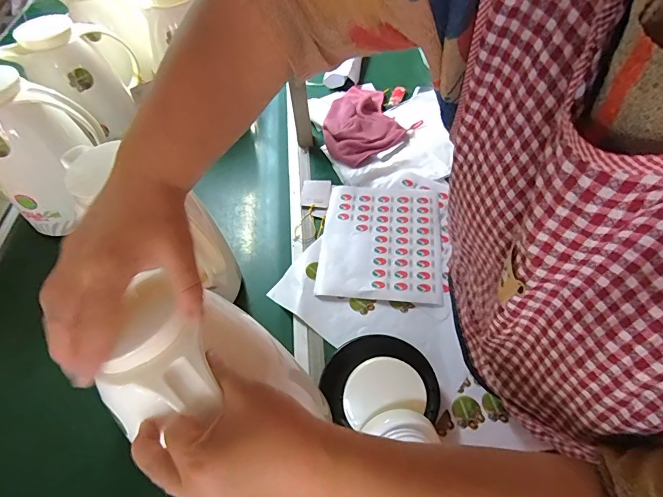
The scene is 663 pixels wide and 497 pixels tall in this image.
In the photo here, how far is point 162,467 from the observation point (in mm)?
252

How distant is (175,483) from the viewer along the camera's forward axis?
0.804 ft

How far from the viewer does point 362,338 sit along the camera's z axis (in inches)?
20.84

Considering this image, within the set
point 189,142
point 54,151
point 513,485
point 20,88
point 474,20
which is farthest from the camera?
point 54,151

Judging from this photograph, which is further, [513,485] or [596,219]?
[513,485]

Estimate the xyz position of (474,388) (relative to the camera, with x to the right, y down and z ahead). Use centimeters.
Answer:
(17.7, 17.3, 50.2)

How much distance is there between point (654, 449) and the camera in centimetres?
24.4

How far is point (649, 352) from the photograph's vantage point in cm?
20.2

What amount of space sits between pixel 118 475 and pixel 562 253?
2.060 feet

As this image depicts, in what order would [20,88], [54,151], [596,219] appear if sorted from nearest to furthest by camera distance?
1. [596,219]
2. [20,88]
3. [54,151]

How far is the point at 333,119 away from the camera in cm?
83.5

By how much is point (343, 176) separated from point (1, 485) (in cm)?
66.7

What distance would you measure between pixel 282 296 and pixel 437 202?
31.0 cm

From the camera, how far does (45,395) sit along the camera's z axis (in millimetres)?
603

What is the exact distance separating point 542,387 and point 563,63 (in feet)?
0.70

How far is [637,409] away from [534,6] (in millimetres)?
230

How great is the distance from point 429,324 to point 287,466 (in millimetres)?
365

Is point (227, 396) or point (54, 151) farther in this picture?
point (54, 151)

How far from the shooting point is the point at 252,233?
2.308ft

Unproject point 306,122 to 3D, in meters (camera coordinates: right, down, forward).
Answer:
(-0.050, -0.253, 0.816)

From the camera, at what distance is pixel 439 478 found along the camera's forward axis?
24.0 centimetres

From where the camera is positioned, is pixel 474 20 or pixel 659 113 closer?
pixel 659 113

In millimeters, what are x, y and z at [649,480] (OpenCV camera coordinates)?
(171, 125, 218)
